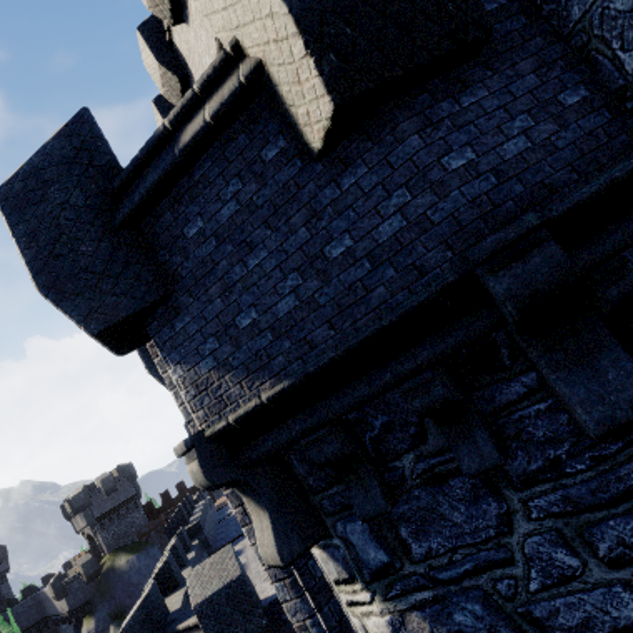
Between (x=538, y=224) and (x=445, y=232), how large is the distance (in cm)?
57

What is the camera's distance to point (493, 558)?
4.55m

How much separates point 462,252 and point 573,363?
1.02 m

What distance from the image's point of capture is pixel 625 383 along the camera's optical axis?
3614 mm

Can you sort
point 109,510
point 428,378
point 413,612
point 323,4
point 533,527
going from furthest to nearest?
point 109,510
point 413,612
point 533,527
point 428,378
point 323,4

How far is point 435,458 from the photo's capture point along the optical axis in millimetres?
4601

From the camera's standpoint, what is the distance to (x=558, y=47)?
4012 millimetres

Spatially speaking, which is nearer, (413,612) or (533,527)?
(533,527)

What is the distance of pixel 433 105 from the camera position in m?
3.72

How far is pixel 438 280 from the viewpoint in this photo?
3748 mm

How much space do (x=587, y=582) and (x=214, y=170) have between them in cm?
419

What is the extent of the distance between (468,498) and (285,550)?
66.8 inches

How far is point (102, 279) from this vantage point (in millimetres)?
4850

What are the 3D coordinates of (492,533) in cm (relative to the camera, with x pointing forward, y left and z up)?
(451, -132, -163)

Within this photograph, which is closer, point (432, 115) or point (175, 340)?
point (432, 115)

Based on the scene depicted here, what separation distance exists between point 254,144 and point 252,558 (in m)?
20.7

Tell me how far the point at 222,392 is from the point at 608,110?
12.6 feet

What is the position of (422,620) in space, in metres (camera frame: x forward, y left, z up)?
(4.97, -0.85, -2.51)

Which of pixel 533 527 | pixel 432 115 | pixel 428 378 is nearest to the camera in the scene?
pixel 432 115

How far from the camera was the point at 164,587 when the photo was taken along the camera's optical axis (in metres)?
18.9

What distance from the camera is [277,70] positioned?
369 cm

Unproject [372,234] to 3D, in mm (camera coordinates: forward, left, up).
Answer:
(3921, -390, 626)

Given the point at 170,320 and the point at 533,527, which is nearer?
the point at 533,527
